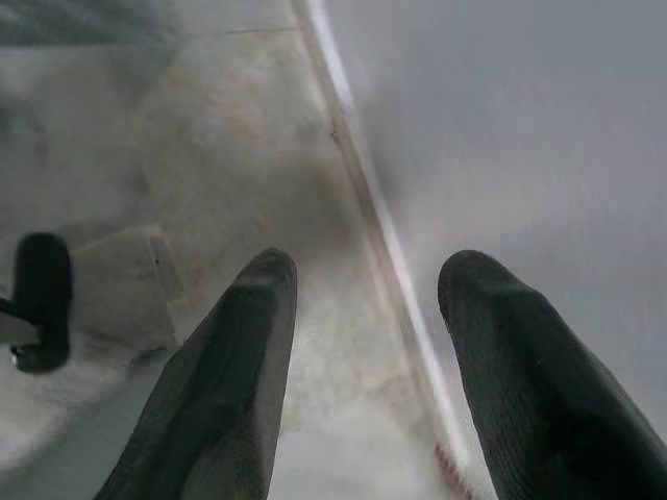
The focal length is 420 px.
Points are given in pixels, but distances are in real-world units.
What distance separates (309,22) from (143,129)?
0.293 m

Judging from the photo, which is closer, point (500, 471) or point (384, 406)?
point (500, 471)

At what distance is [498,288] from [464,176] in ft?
0.986

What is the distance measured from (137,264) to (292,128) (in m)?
0.300

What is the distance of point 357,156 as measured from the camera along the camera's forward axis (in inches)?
25.41

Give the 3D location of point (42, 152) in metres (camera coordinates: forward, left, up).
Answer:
(0.605, 0.415, 0.135)

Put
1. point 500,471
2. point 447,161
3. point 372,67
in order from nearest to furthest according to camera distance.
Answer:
point 500,471 < point 447,161 < point 372,67

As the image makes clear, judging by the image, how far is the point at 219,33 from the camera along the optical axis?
0.626 meters

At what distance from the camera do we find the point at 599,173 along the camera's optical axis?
0.209m

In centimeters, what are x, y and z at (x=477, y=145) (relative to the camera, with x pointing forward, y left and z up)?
(31.9, -10.9, 7.7)

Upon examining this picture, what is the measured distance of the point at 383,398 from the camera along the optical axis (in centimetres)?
64.4

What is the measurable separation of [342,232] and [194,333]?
22.61 inches

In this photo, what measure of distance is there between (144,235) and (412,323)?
1.360 ft

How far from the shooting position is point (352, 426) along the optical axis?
0.642m

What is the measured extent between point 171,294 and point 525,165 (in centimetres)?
51.0

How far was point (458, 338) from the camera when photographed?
0.092 m

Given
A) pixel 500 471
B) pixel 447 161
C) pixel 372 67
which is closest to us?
pixel 500 471

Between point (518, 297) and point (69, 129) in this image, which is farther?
point (69, 129)

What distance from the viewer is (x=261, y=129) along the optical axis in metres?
0.634

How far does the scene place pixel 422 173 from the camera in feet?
1.514

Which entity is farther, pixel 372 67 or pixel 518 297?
pixel 372 67

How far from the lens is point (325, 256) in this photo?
0.637m

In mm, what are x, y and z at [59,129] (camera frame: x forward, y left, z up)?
(607, 392, 168)
